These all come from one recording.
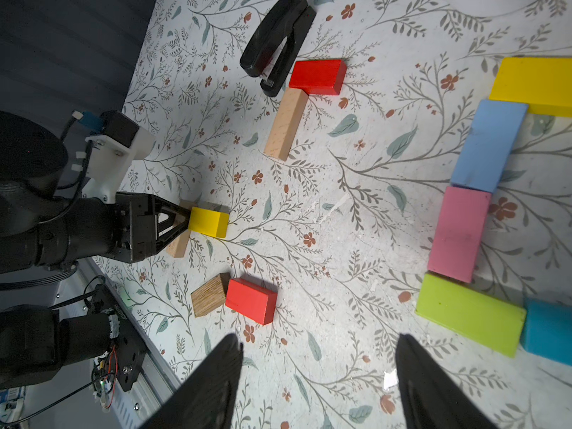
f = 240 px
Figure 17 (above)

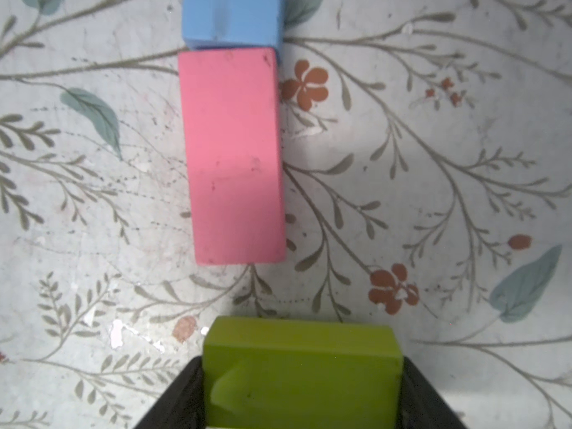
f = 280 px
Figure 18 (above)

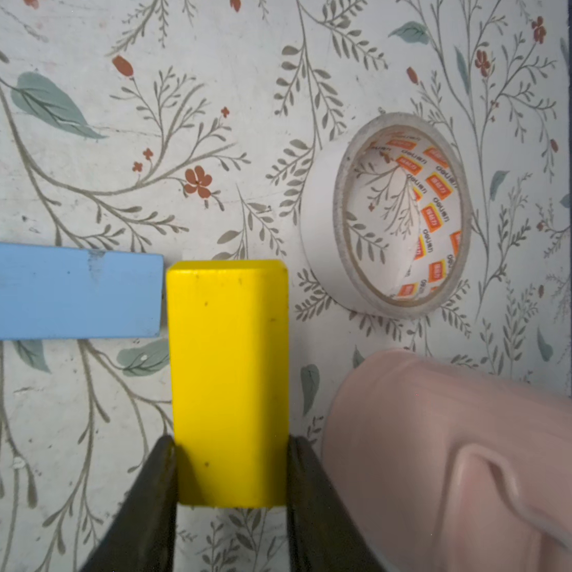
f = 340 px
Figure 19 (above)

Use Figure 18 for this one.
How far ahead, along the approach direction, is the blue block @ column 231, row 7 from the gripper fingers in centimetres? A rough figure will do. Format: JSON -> {"estimate_cm": 3}
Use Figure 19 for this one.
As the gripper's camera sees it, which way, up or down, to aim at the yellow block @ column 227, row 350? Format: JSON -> {"estimate": "up"}
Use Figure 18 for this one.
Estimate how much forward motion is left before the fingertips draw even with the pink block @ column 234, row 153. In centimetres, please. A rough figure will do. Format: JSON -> {"estimate_cm": 2}
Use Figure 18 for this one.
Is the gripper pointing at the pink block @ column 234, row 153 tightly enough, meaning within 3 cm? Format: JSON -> {"estimate": false}
